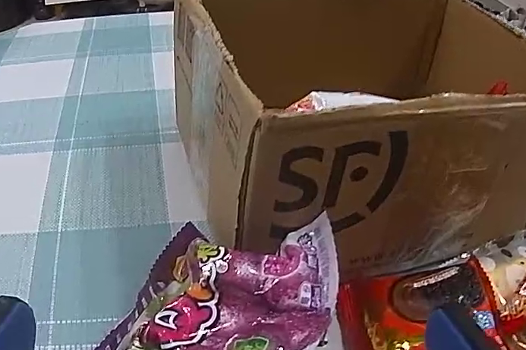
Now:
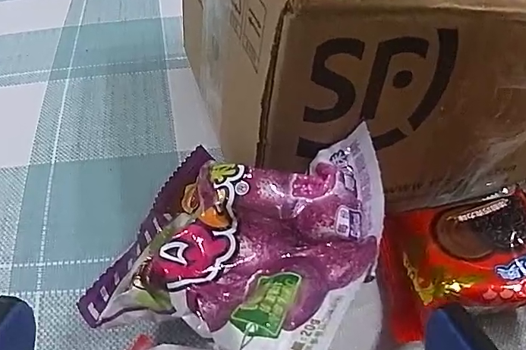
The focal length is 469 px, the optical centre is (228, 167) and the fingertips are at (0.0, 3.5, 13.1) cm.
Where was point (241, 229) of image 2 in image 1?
[222, 300]
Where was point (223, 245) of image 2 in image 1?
[206, 314]
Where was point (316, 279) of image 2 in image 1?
[281, 342]
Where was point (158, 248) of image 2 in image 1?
[153, 315]
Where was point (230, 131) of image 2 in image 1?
[214, 213]
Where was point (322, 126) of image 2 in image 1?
[290, 214]
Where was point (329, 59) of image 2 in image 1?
[294, 163]
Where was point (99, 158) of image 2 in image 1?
[100, 228]
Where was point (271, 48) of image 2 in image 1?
[245, 154]
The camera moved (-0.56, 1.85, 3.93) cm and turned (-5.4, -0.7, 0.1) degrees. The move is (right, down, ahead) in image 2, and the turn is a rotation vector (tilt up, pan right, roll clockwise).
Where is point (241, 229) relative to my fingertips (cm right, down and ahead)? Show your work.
Same point in image 1: (222, 300)
Lens distortion: too large to triangulate
Depth by eye ≈ 18.2 cm
Right of the camera = (x − centre x) × depth / focal length = (241 − 228) × 18.2 / 469 = 0.5 cm
Down from the camera = (y − centre y) × depth / focal length = (229 − 167) × 18.2 / 469 = 2.4 cm
Offset = (right, down, depth) − fingertips = (0.5, 2.4, 18.2) − (0.0, 3.5, 13.1) = (0.5, -1.1, 5.1) cm
Would closing now pinch that exact spot? no
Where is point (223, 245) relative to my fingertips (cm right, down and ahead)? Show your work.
Same point in image 1: (206, 314)
Lens distortion: too large to triangulate
Depth by eye ≈ 17.9 cm
Right of the camera = (x − centre x) × depth / focal length = (223 − 228) × 17.9 / 469 = -0.2 cm
Down from the camera = (y − centre y) × depth / focal length = (245 − 167) × 17.9 / 469 = 3.0 cm
Offset = (right, down, depth) − fingertips = (-0.2, 3.0, 17.9) − (0.0, 3.5, 13.1) = (-0.2, -0.5, 4.8) cm
Would closing now pinch that exact spot? no
